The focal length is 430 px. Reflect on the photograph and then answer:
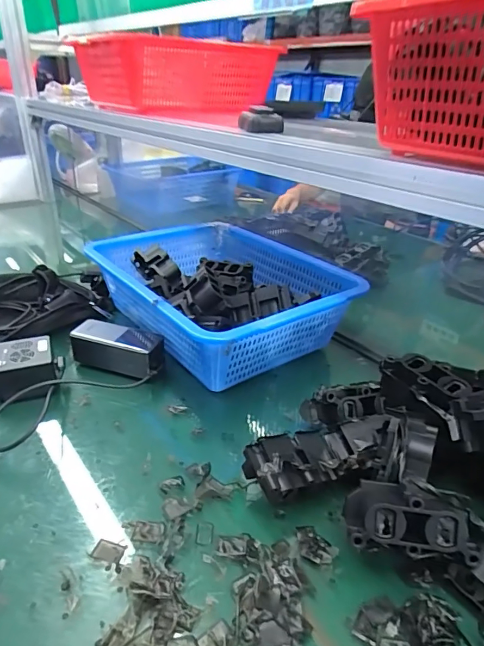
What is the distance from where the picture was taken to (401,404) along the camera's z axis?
19.45 inches

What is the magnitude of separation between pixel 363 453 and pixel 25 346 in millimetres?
457

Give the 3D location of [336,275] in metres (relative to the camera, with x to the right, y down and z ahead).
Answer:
(0.147, -0.073, 0.693)

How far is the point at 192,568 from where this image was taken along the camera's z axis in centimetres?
37.0

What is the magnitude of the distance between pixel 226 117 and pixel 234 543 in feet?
2.611

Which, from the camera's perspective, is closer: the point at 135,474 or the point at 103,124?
the point at 135,474

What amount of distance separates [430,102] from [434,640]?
1.417ft

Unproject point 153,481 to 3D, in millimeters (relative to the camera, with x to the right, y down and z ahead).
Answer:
(-95, 170, 452)

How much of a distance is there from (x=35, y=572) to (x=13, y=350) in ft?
1.025

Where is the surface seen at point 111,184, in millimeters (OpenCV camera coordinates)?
(-486, -510, 1596)

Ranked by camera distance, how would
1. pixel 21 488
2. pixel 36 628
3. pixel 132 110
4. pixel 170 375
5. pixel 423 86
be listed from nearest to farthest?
pixel 36 628 < pixel 423 86 < pixel 21 488 < pixel 170 375 < pixel 132 110

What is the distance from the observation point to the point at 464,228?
994mm

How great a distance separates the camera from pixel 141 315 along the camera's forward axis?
0.697m

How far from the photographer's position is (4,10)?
1334mm

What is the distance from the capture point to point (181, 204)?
161.3 cm

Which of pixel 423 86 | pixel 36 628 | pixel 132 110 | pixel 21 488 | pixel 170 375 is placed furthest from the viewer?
pixel 132 110

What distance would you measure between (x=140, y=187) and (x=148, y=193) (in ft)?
0.130

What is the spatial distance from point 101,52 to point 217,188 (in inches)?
26.71

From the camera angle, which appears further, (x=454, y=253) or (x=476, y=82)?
(x=454, y=253)

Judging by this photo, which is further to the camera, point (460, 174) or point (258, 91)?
point (258, 91)

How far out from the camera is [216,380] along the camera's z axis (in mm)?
563

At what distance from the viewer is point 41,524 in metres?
0.401

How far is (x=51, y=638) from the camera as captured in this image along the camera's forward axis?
0.313m
